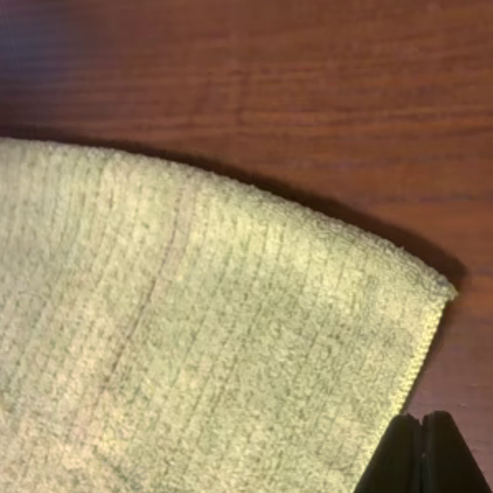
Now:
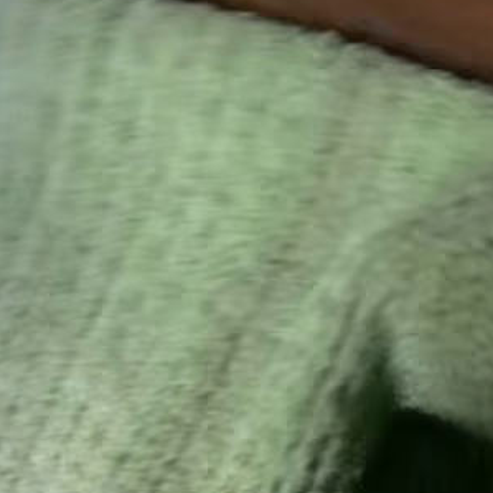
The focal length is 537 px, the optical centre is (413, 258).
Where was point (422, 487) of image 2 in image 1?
on the gripper
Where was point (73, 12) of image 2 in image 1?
[12, 256]
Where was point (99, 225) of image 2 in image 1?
[38, 334]
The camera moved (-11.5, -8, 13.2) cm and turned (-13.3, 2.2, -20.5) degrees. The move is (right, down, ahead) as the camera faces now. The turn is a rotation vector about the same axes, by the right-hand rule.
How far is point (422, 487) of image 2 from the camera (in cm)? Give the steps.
In image 1: it moves with the camera, so can't triangulate
Estimated depth: about 6.9 cm
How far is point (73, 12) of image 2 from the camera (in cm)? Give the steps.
In image 1: (12, 256)
Lens distortion: too large to triangulate
Estimated depth: about 10.5 cm
